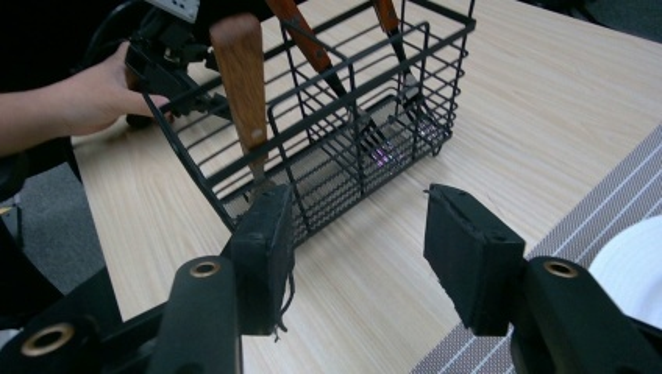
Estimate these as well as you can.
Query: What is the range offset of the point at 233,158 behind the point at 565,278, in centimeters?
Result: 29.8 cm more distance.
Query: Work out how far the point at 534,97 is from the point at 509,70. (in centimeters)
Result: Close to 5.2 cm.
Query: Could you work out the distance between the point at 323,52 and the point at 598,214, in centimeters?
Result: Close to 24.5 cm.
